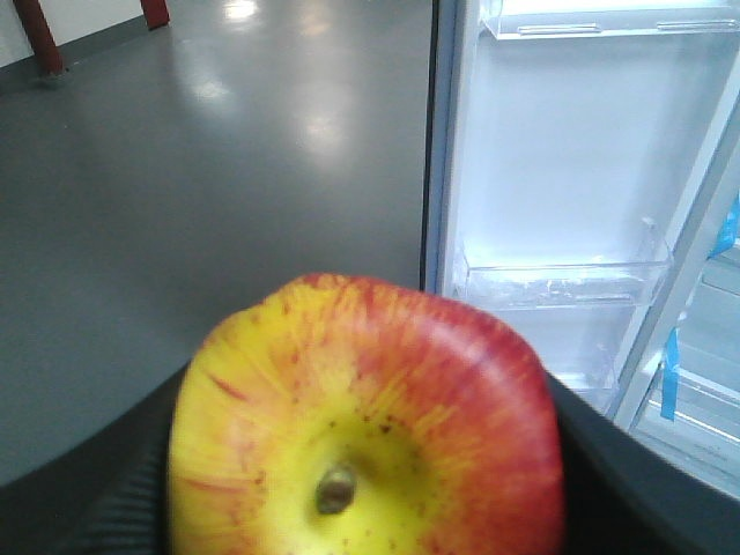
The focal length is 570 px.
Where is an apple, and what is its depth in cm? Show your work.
Pixel: (361, 415)
Edge pixels: (175, 414), (555, 414)
Size in pixels = 555 - 175 = 380 px
Real size ≈ 5.8 cm
Distance from the camera = focal length · real size / size in pixels = 570 · 5.8 / 380 = 8.7 cm
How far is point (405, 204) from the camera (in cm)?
219.3
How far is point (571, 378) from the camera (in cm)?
102.9
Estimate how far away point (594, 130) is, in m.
0.71
